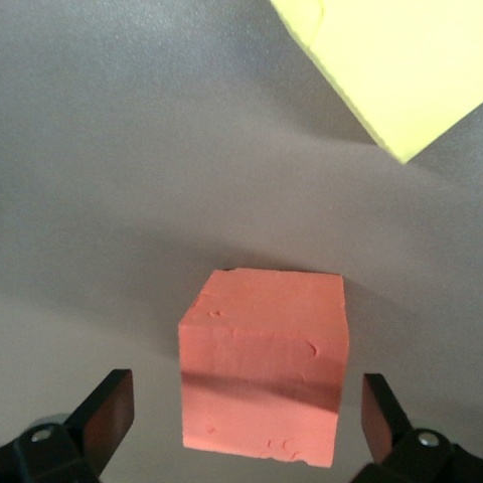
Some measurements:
Operator: After rotating the image 360 degrees, does the salmon-red cube at (265, 368) appear to the left of the yellow cube at (430, 59)?
Robot: yes
Operator: Asked which side of the salmon-red cube at (265, 368) the yellow cube at (430, 59) is on, which answer would be a lie, left or right?
Robot: left
